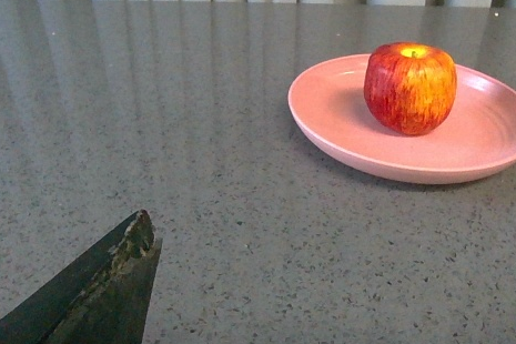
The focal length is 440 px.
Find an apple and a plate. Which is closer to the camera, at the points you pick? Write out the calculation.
Apple: at (411, 77), depth: about 31.7 cm
Plate: at (489, 130), depth: about 35.4 cm
Comparison: 31.7 < 35.4
Closer: apple
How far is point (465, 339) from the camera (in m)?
0.203
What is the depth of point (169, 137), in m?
0.353
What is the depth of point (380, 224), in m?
0.269
